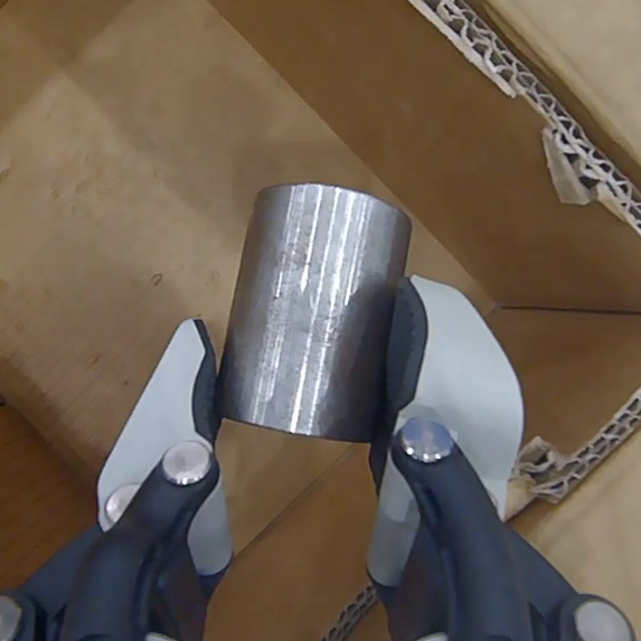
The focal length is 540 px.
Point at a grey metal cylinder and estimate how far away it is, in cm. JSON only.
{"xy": [323, 252], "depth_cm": 10.5}
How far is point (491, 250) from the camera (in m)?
0.212
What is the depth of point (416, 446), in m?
0.081
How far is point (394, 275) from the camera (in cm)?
11.1
